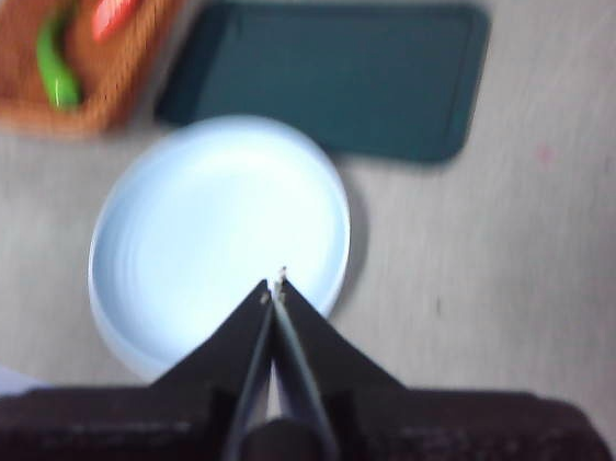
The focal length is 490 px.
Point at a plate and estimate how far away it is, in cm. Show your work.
Position in the image: (237, 198)
Edge pixels: (89, 282), (343, 188)
Apparent size = √((343 − 89)² + (282 − 188)²) = 271 px
Physical size ≈ 20.6 cm
Distance = focal length × physical size ÷ apparent size = 490 × 20.6 ÷ 271 = 37.2 cm
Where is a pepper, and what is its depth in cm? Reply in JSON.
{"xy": [61, 85], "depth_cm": 45.7}
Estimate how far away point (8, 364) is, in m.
0.389
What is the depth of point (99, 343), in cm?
37.6
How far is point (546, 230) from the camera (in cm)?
32.5
